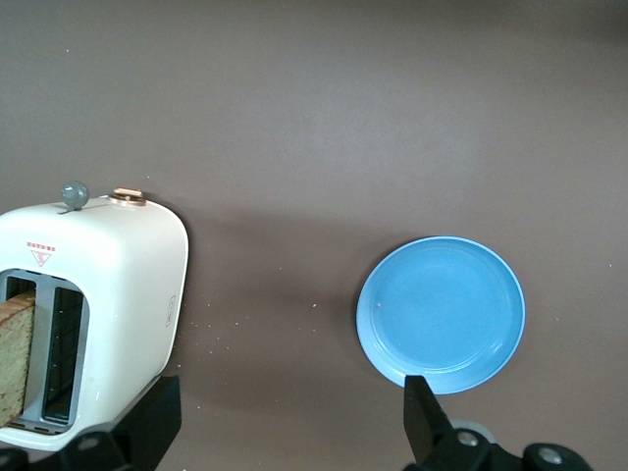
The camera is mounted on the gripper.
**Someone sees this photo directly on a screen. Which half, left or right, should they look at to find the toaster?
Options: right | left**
left

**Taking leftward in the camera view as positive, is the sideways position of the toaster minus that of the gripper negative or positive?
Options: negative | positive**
positive

